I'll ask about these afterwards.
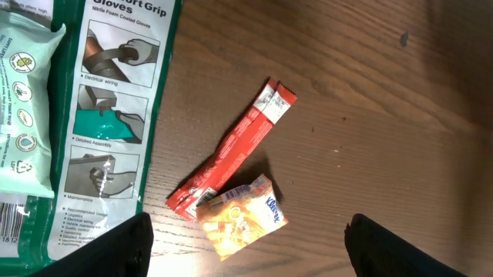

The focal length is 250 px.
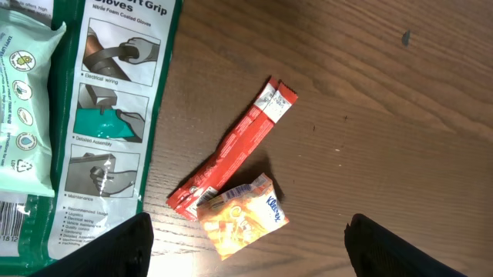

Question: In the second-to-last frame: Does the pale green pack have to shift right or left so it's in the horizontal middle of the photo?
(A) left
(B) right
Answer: B

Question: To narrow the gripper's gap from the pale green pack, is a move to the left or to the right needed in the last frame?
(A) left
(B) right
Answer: A

